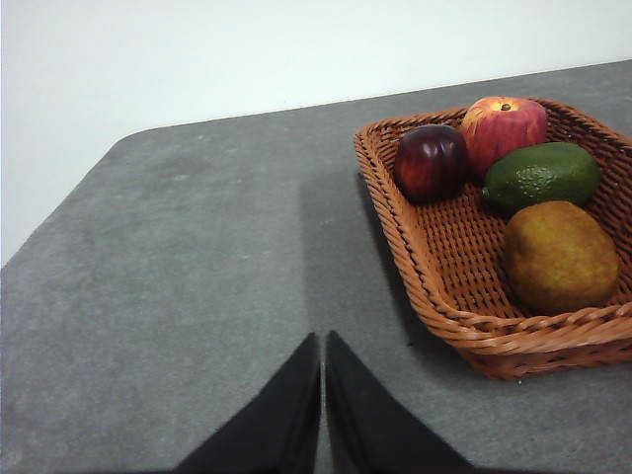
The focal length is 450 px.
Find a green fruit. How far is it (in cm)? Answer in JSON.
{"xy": [542, 175], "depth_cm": 31.8}
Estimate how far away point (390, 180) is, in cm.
36.7
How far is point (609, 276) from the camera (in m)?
0.23
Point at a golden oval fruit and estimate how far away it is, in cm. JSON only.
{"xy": [560, 257], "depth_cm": 24.0}
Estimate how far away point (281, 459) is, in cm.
7.1
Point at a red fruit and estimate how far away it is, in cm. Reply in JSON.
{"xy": [504, 129], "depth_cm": 35.5}
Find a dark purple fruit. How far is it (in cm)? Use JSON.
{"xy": [432, 163], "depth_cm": 35.5}
